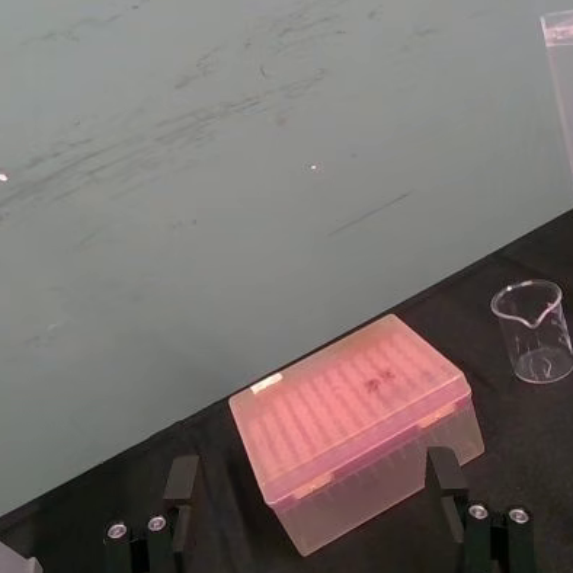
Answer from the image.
Q1. What width must the gripper clear to close on the pink tip box at column 355, row 421? [metres] Number only.
A1. 0.114

